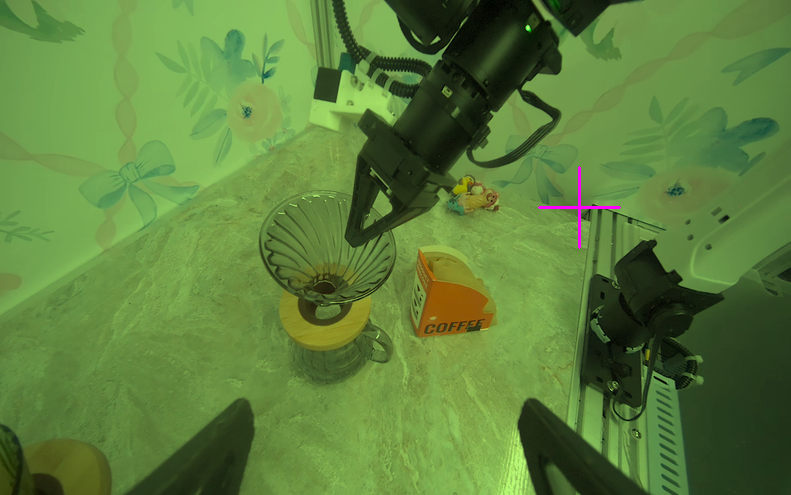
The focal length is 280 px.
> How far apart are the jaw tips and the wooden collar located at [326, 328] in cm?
20.7
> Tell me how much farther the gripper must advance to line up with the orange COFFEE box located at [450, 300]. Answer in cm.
22.7
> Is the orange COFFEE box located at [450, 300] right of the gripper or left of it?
right
